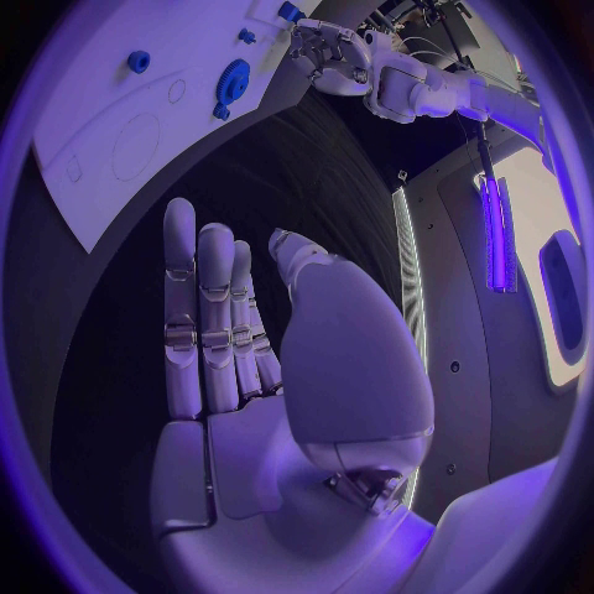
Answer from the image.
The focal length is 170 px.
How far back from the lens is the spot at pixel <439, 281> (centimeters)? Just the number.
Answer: 123.5
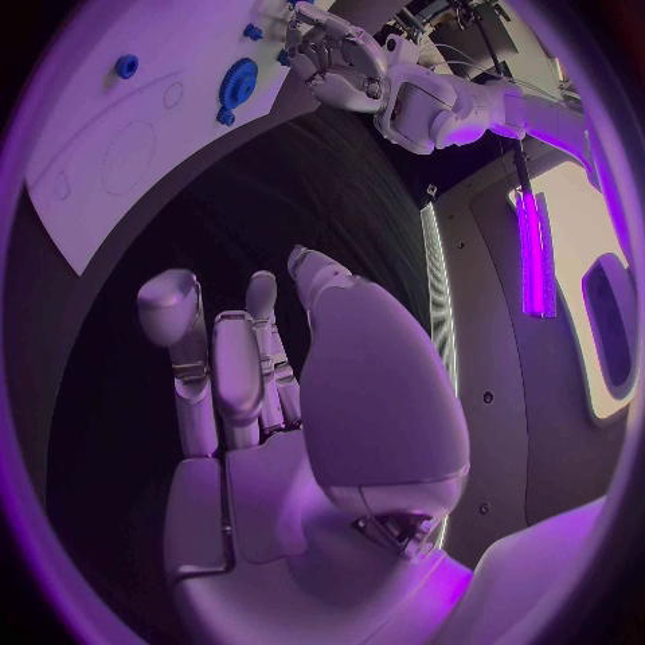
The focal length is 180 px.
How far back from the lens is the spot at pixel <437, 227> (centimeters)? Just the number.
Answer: 205.6
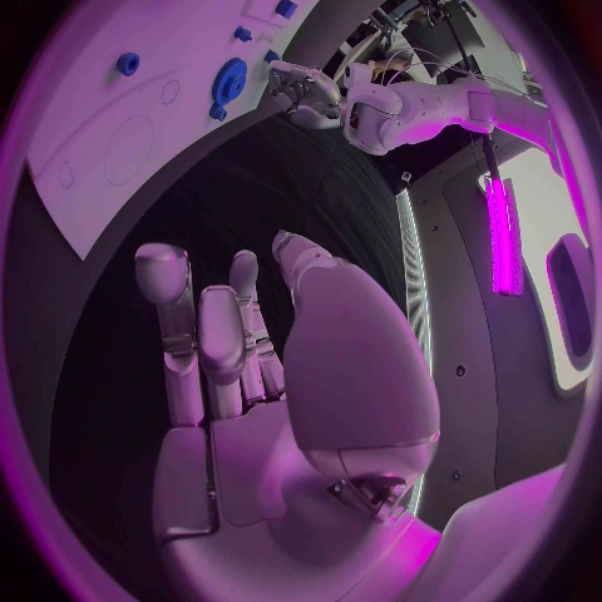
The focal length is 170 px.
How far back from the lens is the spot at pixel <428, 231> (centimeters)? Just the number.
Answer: 163.3
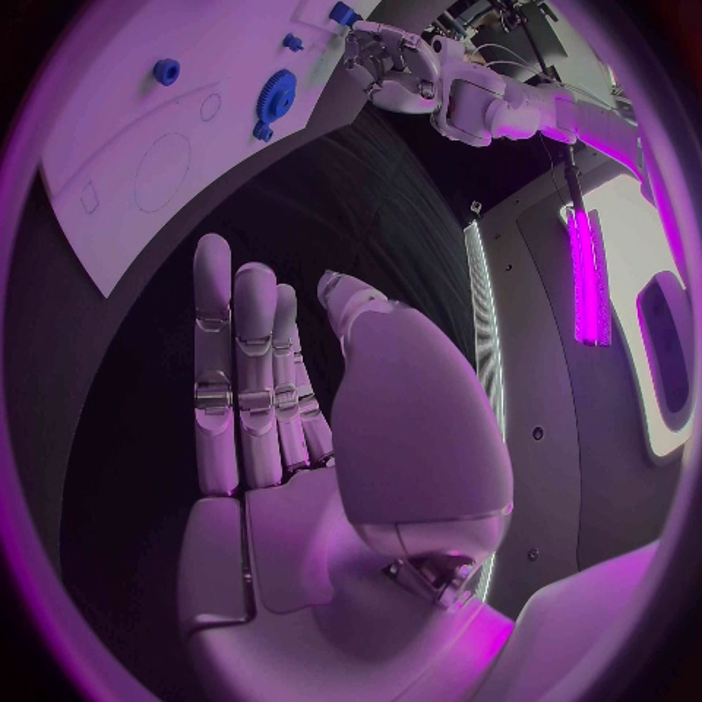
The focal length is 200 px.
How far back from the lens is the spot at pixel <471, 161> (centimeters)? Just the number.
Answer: 184.3
